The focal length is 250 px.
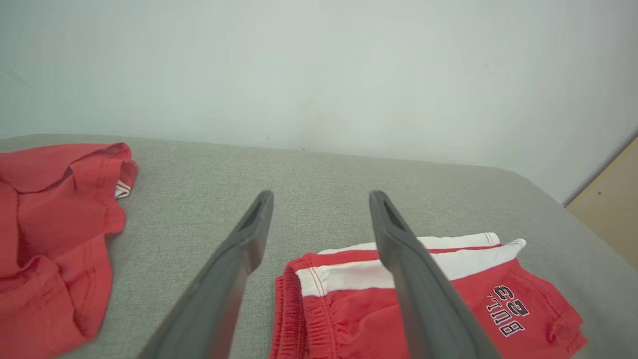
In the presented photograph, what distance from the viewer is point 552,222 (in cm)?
43.9

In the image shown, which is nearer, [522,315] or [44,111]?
[522,315]

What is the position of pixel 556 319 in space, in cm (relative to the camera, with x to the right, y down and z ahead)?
(24.5, 15.1, 23.2)

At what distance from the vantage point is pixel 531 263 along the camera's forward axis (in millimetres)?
325

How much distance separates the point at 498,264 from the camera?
0.27 meters

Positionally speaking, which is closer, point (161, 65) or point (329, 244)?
point (329, 244)

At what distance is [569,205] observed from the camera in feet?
3.44

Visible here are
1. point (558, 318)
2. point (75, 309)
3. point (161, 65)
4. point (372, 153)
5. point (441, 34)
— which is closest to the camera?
point (75, 309)

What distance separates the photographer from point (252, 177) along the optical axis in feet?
1.10

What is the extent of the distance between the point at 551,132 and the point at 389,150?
568 millimetres

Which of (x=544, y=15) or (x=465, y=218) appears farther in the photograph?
(x=544, y=15)

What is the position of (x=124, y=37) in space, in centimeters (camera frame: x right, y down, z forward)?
(-33.1, -23.3, 40.6)

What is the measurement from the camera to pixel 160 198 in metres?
0.27

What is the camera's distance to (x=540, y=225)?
416 mm

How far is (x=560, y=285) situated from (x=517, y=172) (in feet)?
2.23

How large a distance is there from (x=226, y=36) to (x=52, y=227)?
1.265ft

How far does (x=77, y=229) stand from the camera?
8.02 inches

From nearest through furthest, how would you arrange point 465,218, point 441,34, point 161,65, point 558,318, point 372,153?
point 558,318 → point 465,218 → point 161,65 → point 441,34 → point 372,153

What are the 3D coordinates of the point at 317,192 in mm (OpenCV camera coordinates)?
(1, 27, 337)

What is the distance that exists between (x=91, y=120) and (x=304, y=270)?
555mm

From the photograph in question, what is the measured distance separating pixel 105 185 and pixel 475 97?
0.76 metres

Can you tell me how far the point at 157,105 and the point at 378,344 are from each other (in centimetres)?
54.3

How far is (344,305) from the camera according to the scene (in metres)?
0.19
